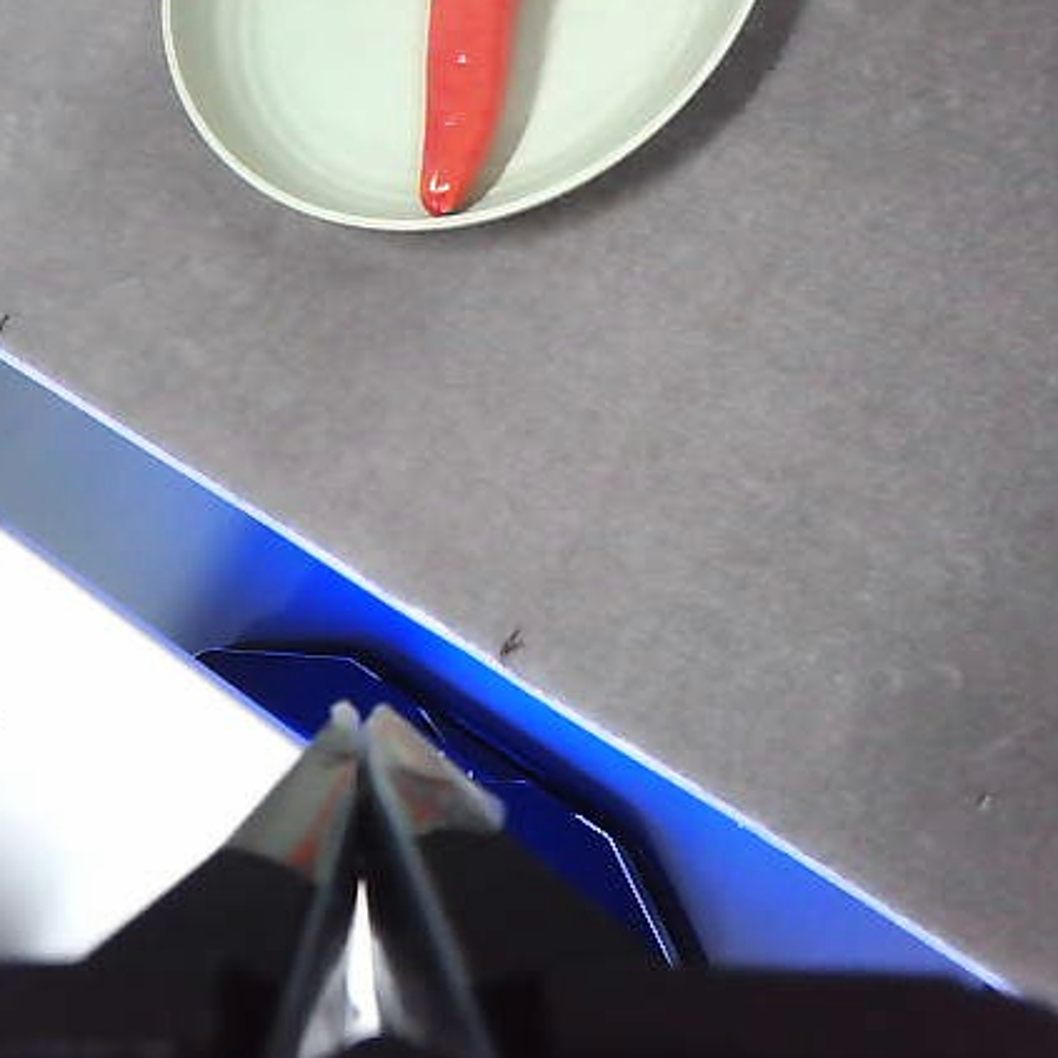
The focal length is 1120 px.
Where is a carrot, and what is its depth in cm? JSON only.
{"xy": [458, 18], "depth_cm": 35.1}
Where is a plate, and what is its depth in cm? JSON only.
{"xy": [291, 28], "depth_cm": 39.8}
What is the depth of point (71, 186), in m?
0.411
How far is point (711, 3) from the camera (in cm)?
34.0
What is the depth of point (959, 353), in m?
0.312
